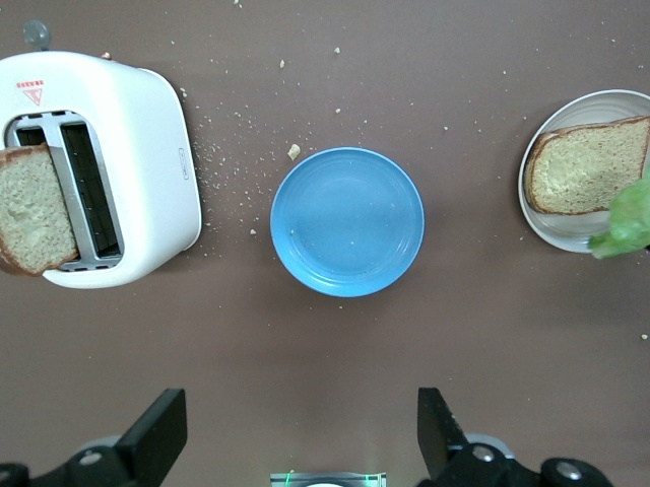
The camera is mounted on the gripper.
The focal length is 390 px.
1. Does the TCP fall short of the blue plate at x=346, y=212 after 20 cm along its heading?
Yes.
2. Does the TCP fall short of the toaster at x=109, y=121 after 40 cm along its heading?
No.
3. Relative to the gripper's current aim, how far over and up or down is the toaster at x=109, y=121? Tell me briefly.
18.6 cm to the left and 15.9 cm up.
4. The gripper needs to line up with the blue plate at x=346, y=212; what side-to-side move does that take? Tell me briefly.
Approximately 3.4 cm to the right.
